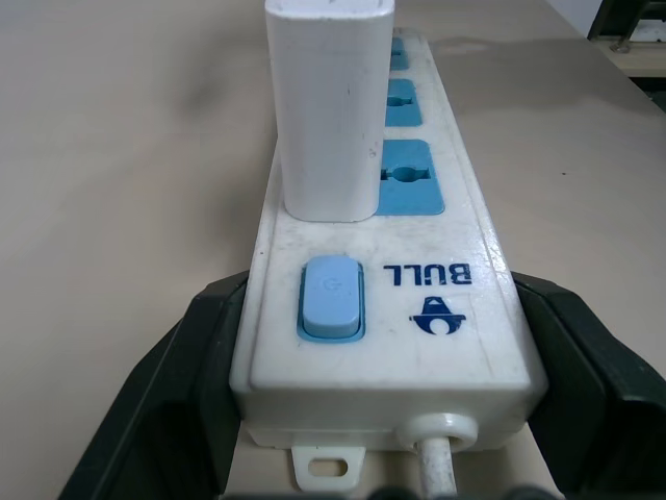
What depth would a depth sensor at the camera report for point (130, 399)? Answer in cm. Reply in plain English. The z-distance from the camera to point (130, 399) is 6 cm.
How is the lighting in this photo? The lighting is soft and somewhat dim, with faint shadows on the surface.
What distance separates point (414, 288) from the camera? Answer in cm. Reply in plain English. Looking through the camera, point (414, 288) is about 8 cm away.
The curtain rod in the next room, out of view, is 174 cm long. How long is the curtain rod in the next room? The curtain rod is 174 cm long.
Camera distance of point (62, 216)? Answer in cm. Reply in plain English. The image puts point (62, 216) at a depth of 15 cm.
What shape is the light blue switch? A rounded rectangle
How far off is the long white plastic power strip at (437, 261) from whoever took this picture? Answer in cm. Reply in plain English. Along the camera's viewing axis, the long white plastic power strip at (437, 261) is 9 cm out.
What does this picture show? A white power strip with blue sockets and a white plug-in adapter lies on a pale surface between two dark gripper fingers.
